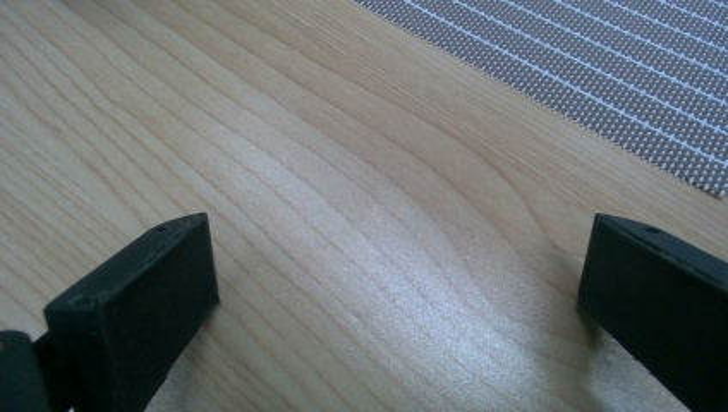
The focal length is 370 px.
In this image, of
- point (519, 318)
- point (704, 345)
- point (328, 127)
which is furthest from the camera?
point (328, 127)

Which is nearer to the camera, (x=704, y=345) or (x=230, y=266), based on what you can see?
(x=704, y=345)

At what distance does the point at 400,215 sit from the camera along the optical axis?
0.11 metres

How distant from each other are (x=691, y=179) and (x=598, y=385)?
70 mm

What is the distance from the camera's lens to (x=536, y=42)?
0.447ft

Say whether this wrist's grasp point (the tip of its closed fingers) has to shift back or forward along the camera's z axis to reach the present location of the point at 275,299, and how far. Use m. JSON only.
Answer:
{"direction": "back", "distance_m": 0.017}

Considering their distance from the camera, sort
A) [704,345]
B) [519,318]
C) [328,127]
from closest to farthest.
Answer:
[704,345]
[519,318]
[328,127]

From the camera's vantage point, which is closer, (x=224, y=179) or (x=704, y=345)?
(x=704, y=345)

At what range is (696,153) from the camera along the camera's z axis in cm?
11.4

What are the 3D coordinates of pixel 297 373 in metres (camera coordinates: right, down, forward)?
(-0.015, 0.039, 0.087)

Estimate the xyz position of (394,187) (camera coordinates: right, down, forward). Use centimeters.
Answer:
(0.9, -0.5, 11.0)

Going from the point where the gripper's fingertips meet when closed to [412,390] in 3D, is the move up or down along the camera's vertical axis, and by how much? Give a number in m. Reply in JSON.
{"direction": "down", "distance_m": 0.036}

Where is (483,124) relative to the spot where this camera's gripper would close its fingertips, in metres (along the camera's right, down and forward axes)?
(0.030, -0.033, 0.008)

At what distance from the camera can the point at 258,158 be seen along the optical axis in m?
0.11

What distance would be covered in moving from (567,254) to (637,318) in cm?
3.1

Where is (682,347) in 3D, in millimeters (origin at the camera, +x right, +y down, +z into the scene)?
(54, 24, 62)

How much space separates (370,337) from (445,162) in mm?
56

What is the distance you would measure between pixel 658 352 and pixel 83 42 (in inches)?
7.62

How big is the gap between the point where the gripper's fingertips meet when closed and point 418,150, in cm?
2.5

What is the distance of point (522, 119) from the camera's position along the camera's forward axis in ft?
0.40

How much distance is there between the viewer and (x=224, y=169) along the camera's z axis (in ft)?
0.37

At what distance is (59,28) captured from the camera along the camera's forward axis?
0.464 ft

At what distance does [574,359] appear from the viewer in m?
0.09

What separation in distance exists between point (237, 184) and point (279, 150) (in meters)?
0.02

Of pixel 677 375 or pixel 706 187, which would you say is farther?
pixel 706 187

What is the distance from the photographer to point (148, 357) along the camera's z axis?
0.206 feet

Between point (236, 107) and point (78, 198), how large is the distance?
0.05m
